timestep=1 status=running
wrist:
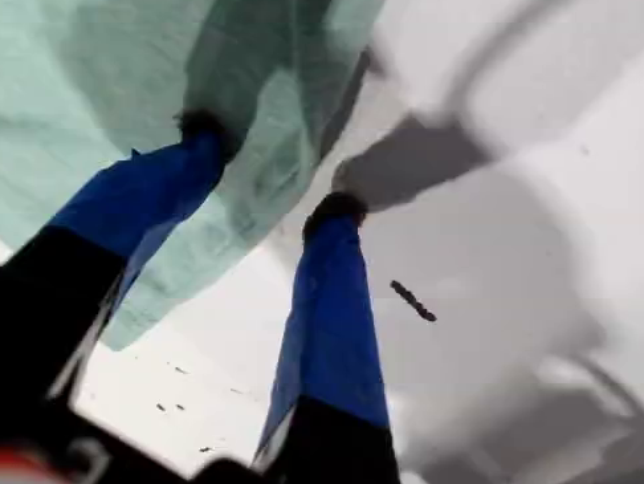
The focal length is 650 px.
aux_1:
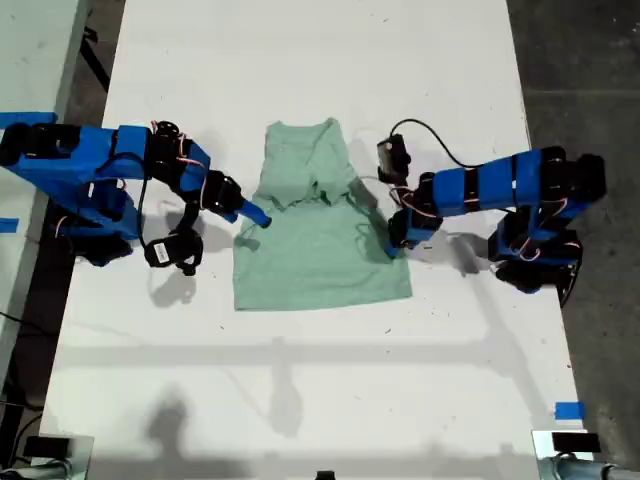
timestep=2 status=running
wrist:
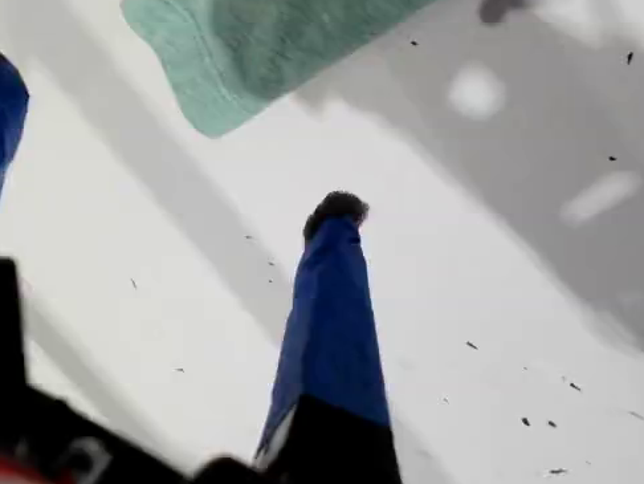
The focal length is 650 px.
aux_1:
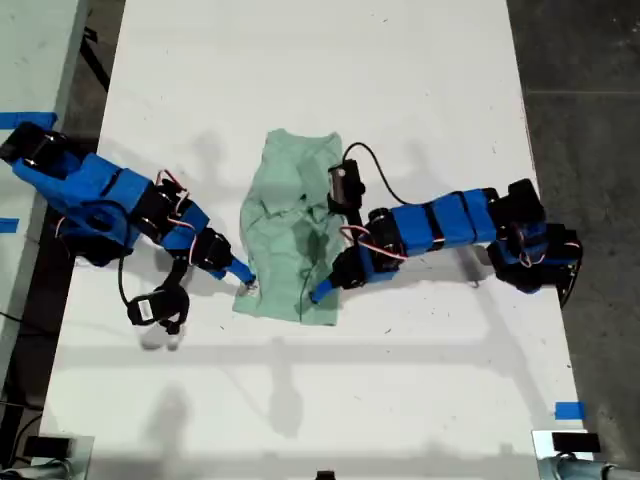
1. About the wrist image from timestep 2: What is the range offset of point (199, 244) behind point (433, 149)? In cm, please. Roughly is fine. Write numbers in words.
seven centimetres
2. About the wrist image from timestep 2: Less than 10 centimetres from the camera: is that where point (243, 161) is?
no
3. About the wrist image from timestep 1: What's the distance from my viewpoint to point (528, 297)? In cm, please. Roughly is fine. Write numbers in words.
fifteen centimetres
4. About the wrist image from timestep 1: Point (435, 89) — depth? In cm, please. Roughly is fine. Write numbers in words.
twelve centimetres
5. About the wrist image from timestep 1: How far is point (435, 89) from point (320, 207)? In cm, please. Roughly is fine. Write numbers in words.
four centimetres
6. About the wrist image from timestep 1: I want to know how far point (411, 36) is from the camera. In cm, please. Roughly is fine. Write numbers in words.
twelve centimetres
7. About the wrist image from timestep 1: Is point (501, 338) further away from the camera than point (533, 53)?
yes
